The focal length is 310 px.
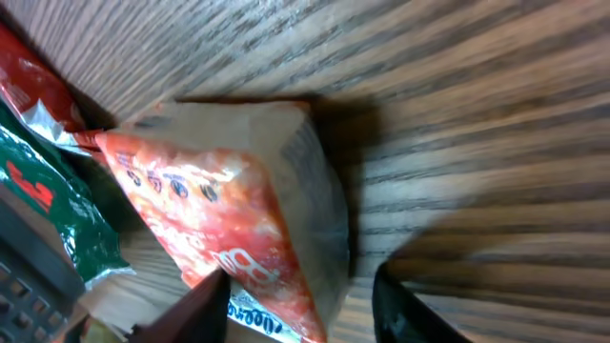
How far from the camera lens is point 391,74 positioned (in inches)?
2.31

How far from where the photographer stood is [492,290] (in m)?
0.076

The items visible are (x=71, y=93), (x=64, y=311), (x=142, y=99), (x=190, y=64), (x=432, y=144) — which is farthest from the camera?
(x=64, y=311)

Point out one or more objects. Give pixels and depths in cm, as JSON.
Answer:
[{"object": "small red-orange box", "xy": [219, 219], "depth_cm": 6.9}]

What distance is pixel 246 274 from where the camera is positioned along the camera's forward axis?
3.15 inches

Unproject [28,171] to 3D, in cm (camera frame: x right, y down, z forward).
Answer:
(-15.3, 0.1, 17.1)

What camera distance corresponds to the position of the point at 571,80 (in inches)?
1.79

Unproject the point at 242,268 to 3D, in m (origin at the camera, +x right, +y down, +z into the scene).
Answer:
(-0.015, 0.025, 0.079)

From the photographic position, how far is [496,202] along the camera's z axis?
62mm

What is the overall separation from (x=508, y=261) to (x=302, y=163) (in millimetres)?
52

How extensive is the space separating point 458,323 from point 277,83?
85 mm

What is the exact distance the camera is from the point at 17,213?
0.395 meters

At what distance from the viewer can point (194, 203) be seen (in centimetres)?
7.0

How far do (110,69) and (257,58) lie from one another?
0.210ft

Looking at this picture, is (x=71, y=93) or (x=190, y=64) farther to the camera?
(x=71, y=93)

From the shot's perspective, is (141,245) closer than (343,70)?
No

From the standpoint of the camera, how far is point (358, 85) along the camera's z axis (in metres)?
0.063

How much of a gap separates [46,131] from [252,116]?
107 millimetres
